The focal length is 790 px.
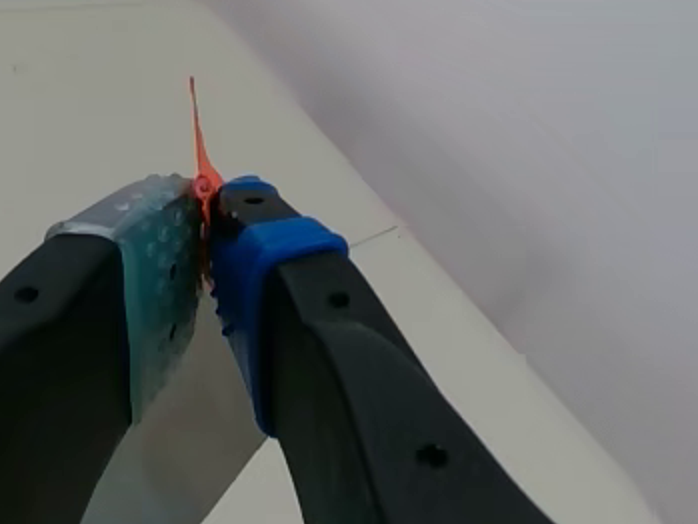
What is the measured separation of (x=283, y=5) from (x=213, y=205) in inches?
26.40

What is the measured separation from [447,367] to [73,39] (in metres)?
0.334

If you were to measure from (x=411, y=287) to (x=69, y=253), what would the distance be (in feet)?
1.486

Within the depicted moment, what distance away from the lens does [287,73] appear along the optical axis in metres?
0.772

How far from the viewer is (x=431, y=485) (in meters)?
0.065

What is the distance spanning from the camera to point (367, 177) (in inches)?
29.65

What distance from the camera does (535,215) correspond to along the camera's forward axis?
2.173 feet

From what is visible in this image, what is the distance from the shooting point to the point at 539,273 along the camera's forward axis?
0.677 m

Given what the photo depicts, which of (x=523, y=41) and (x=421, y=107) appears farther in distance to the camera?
(x=421, y=107)

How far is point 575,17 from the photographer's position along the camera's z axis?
1.930 ft

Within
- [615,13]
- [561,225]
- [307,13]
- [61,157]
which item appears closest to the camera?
[61,157]

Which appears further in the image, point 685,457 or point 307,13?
point 307,13

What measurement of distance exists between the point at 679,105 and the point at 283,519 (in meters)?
0.400

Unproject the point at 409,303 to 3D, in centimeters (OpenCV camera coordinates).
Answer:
(3.9, 2.6, 53.2)

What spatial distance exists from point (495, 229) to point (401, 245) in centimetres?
15.3

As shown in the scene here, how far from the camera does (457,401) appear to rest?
0.498m

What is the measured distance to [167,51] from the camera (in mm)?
563

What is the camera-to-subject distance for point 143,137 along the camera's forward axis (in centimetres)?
49.6

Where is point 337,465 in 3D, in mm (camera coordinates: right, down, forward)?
(-1, 19, 76)

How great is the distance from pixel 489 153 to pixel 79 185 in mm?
358

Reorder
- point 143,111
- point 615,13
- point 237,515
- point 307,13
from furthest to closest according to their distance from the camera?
point 307,13, point 615,13, point 143,111, point 237,515

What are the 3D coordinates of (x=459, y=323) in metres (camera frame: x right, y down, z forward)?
(0.073, 0.040, 0.545)
